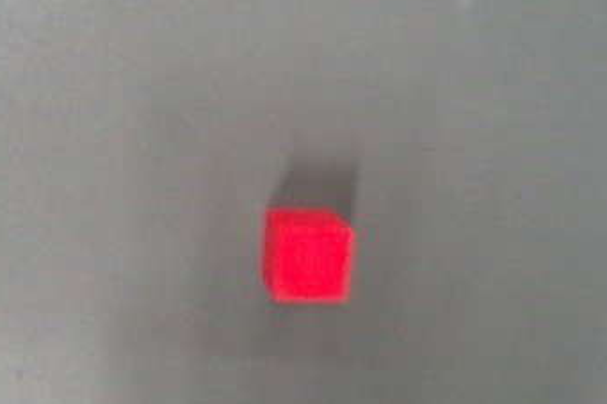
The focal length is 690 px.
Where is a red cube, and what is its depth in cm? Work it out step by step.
Position in the image: (310, 246)
Opposite edges: (308, 209), (308, 301)
Size in pixels = 301 - 209 = 92 px
Real size ~ 4.5 cm
Depth = focal length * real size / size in pixels = 690 * 4.5 / 92 = 33.8 cm
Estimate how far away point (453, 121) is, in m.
0.337
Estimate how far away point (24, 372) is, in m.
0.341
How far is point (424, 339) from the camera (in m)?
0.371
